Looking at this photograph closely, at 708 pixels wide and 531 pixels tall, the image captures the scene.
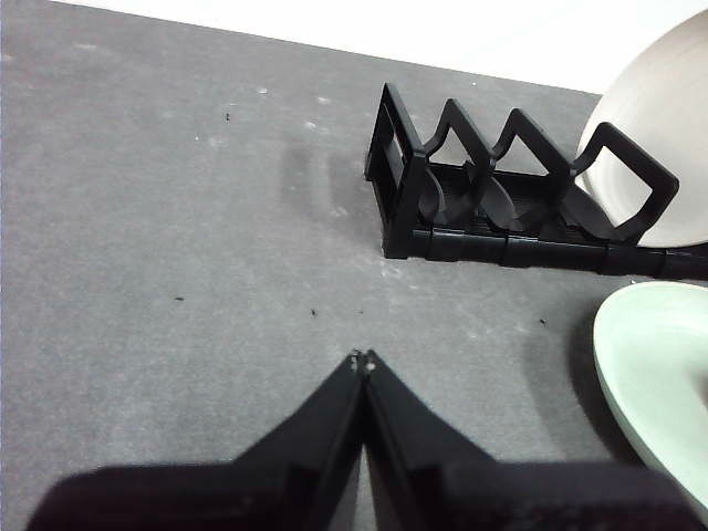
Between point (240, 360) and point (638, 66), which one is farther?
point (638, 66)

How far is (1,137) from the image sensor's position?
0.358m

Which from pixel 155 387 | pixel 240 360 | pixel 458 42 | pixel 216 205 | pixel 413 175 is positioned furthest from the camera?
pixel 458 42

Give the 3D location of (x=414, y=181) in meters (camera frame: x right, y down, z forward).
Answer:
(0.032, -0.052, 0.309)

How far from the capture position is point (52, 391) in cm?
21.8

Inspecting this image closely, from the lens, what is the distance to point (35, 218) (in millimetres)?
299

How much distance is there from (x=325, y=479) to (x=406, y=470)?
0.013 metres

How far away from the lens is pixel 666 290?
32.9cm

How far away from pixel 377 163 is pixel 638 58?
240 mm

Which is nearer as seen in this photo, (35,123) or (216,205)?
(216,205)

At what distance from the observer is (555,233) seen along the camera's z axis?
0.386 m

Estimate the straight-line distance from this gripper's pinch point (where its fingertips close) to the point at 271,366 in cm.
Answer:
12.8

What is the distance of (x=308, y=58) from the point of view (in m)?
0.639

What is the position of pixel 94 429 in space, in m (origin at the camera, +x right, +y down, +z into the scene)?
(-0.110, 0.067, 0.208)

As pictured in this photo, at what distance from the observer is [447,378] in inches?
10.51

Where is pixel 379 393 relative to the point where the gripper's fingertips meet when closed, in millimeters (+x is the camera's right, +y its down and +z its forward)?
(4, -1, -29)

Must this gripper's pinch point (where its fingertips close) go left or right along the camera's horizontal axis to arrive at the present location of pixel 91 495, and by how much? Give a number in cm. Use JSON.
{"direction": "left", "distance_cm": 2.8}

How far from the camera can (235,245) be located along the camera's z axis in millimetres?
318

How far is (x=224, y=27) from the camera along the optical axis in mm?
665

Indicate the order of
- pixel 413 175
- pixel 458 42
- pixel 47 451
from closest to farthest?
pixel 47 451
pixel 413 175
pixel 458 42

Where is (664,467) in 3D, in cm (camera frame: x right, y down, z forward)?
(13.2, 8.8, 22.1)

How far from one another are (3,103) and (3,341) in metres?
0.260

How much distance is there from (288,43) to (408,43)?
16.7cm

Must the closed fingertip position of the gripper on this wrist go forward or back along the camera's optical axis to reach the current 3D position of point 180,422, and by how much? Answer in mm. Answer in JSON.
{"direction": "forward", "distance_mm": 85}

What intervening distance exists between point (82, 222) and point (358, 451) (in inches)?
10.27

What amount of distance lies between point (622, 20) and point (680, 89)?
1.249 feet

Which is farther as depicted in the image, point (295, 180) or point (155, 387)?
point (295, 180)
